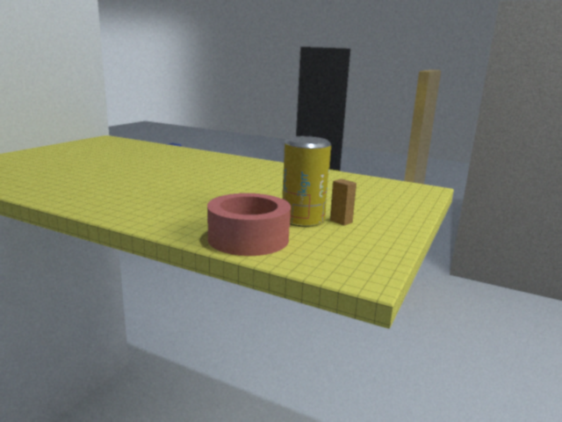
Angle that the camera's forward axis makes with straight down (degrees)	71
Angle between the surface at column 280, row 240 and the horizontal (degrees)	90
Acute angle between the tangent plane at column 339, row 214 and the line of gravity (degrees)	0
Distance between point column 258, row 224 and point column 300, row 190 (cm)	12
